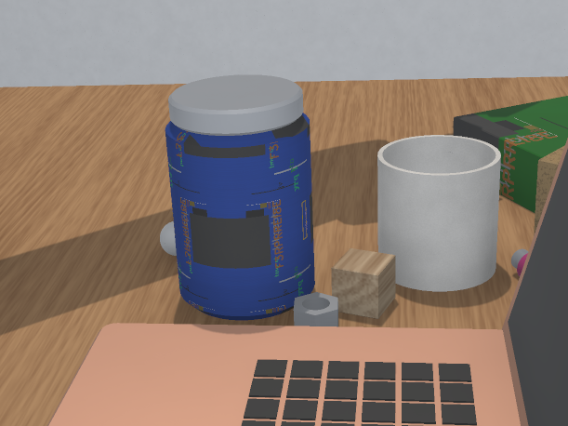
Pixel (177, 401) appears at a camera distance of 50.7 centimetres.
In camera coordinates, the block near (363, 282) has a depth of 59.7 centimetres.
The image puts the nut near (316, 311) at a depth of 58.7 centimetres.
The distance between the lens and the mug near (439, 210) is 61.2 centimetres.
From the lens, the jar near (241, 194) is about 57.1 centimetres away.
